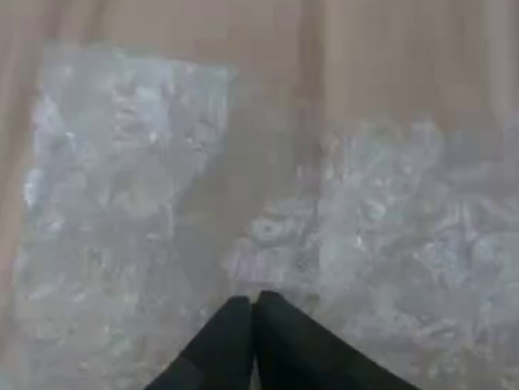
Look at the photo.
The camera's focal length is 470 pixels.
Depth-wise, along the approach, the bubble wrap sheet at [177, 229] lies in front of the fingers by two centimetres.
Centering the tool tip on the bubble wrap sheet at [177, 229] calls for a sideways translation of two centimetres to the left.
